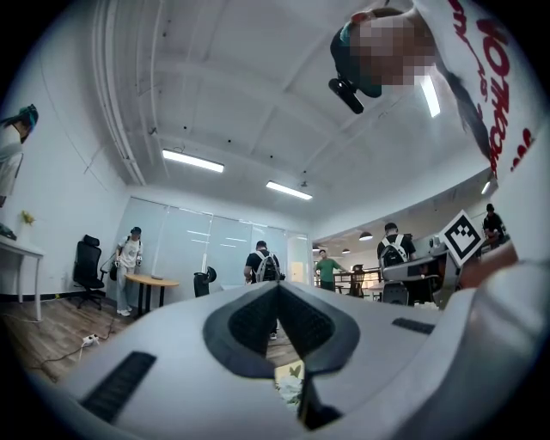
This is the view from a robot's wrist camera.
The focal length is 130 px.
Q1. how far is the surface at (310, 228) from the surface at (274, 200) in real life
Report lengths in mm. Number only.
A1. 1624

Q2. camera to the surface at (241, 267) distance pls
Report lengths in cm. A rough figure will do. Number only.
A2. 295

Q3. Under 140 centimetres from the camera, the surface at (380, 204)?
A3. No.

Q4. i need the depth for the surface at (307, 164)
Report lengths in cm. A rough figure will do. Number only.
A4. 322

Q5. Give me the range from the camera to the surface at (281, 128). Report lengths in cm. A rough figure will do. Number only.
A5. 237

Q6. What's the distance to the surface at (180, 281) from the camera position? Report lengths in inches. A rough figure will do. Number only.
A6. 87

